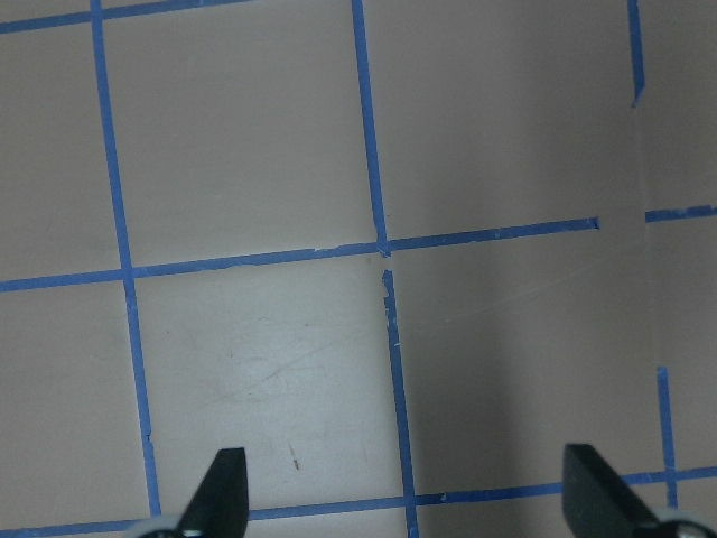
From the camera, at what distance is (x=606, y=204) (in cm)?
46.6

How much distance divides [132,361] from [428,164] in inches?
12.96

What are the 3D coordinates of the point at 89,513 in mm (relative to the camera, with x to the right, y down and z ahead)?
(-260, 232, 494)

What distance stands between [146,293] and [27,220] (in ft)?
0.427

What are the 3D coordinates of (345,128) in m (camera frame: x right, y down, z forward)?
(-0.014, -0.129, 0.470)

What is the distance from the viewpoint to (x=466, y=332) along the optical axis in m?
0.475

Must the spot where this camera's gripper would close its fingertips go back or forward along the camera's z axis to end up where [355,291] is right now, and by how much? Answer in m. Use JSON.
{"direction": "forward", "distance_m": 0.316}

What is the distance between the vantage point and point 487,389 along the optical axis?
0.477m

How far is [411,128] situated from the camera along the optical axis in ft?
1.537

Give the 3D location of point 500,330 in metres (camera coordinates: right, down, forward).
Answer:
(0.126, 0.054, 0.474)

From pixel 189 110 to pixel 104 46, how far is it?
98mm

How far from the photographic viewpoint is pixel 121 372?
0.487 meters

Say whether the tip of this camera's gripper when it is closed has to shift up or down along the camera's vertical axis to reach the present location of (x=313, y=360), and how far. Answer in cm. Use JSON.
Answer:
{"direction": "down", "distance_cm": 2.5}

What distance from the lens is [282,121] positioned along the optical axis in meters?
0.472

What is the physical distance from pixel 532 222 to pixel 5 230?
1.599 ft

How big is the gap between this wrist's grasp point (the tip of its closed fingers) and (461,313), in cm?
32.4

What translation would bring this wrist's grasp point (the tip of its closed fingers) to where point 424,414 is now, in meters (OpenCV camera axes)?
(0.045, 0.075, 0.320)

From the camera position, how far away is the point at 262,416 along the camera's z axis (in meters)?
0.485

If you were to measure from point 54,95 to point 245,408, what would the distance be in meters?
0.338

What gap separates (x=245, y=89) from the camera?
471mm

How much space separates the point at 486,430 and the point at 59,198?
1.474 feet

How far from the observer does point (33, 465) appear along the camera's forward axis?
49.3cm
